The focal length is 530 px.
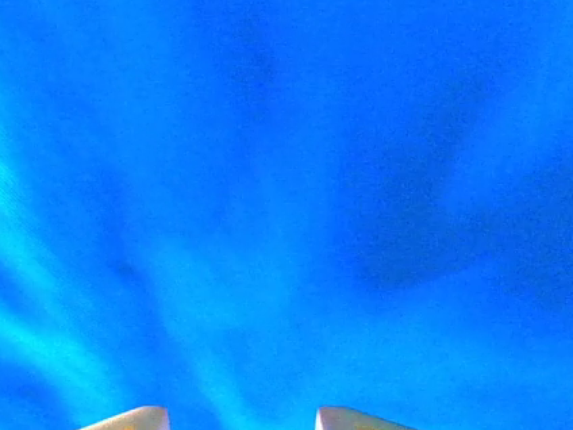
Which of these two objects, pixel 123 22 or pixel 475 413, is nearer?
pixel 123 22

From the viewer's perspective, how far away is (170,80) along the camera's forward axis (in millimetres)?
102

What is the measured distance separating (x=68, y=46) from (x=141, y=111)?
0.73 inches

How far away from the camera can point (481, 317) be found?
0.370 feet

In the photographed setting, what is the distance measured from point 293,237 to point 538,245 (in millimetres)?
47

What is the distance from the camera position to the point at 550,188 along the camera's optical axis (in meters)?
0.101

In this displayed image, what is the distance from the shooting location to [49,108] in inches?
4.21

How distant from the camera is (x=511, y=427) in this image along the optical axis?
12.4 cm

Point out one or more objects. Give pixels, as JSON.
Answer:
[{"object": "t-shirt", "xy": [272, 177]}]

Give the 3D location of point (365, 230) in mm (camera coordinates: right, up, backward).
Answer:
(16, -3, -109)

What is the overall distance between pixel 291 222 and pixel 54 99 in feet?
0.181

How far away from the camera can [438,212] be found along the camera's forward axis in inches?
4.14

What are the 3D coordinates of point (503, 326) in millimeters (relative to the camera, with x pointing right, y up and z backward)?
(45, -23, -113)

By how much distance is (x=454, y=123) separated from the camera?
0.098 metres

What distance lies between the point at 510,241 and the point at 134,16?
3.26 inches

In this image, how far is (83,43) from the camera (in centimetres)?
10.0
